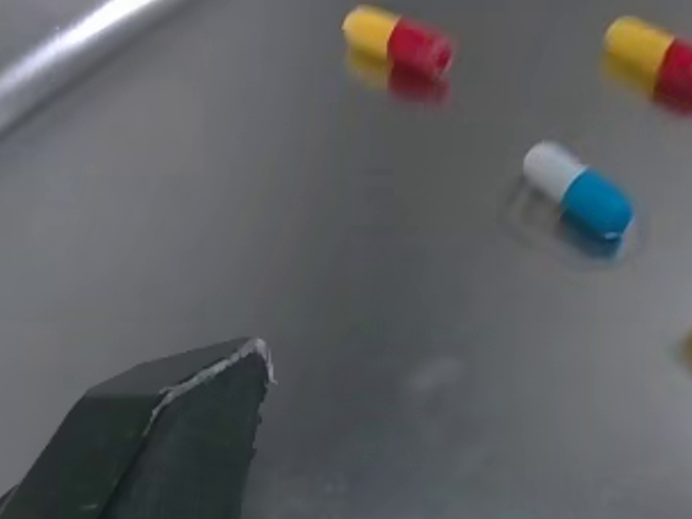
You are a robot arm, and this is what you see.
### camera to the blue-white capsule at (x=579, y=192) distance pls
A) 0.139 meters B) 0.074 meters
A

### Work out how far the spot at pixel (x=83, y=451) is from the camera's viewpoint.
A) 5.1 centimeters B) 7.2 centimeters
B

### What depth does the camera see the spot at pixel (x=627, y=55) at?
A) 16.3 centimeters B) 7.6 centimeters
A

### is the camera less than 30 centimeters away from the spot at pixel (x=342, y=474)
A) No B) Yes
B

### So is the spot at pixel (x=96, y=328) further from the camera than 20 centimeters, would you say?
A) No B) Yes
A

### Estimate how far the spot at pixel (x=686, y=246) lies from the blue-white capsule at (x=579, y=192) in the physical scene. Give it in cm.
1.9 centimeters

